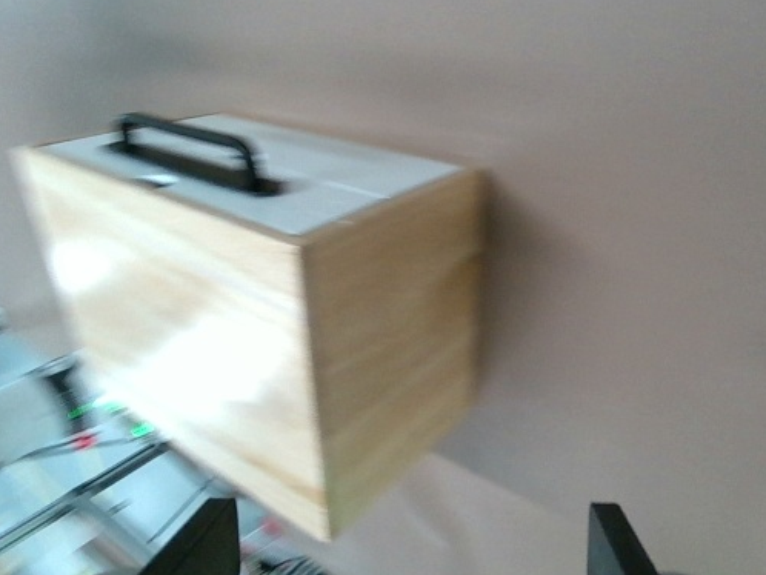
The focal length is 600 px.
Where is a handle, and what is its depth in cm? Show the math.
Position in the image: (243, 179)
Edge pixels: (193, 176), (206, 130)
Size in pixels = √((206 - 193)² + (176 - 130)²) = 48 px
True size ≈ 3.5 cm
Distance from the camera = focal length · true size / size in pixels = 600 · 3.5 / 48 = 43.8 cm
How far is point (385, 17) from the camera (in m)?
0.46
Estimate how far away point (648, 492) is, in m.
0.50
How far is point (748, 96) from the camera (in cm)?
34.4
